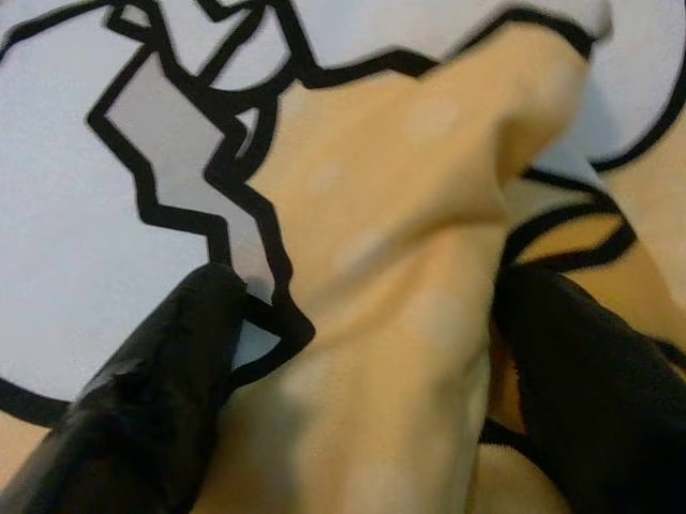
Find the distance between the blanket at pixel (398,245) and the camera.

83 mm

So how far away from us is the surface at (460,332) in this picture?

77 mm

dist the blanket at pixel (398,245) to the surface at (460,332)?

20 mm

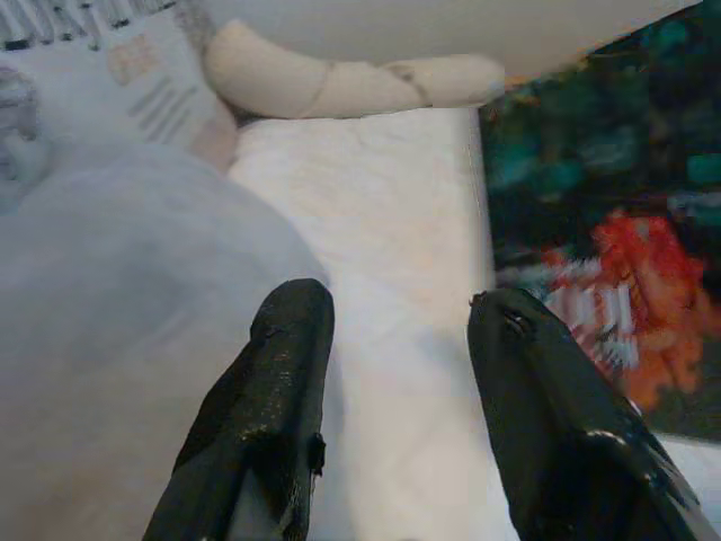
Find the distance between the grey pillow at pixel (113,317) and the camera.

173 mm

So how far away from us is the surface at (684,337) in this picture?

215 mm

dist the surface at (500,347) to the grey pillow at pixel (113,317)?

149 mm

